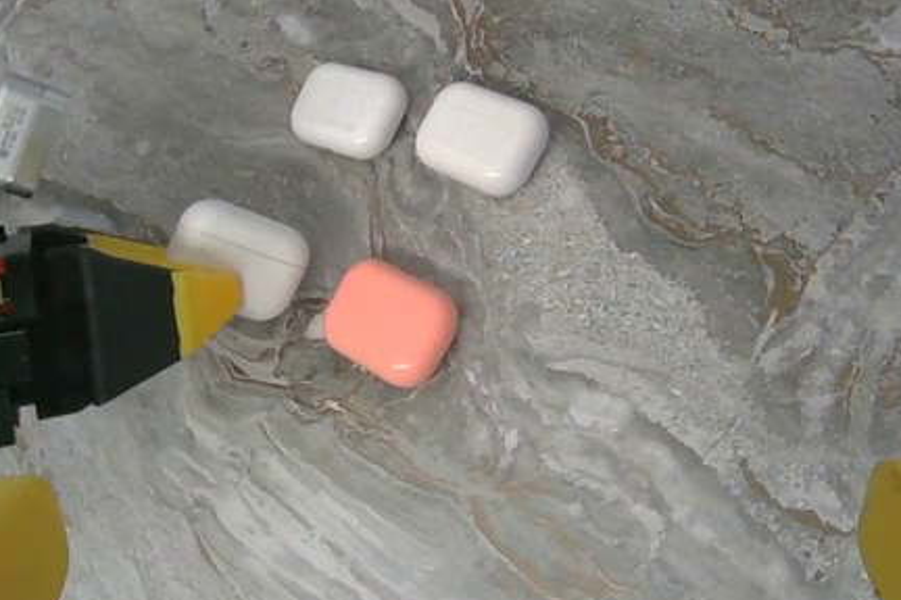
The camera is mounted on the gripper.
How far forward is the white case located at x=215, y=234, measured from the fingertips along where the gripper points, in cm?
24.7

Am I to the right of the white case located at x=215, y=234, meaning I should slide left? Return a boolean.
true

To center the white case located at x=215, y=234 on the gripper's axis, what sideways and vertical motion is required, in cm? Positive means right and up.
(-10.7, -10.0)

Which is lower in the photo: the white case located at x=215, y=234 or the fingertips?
the fingertips

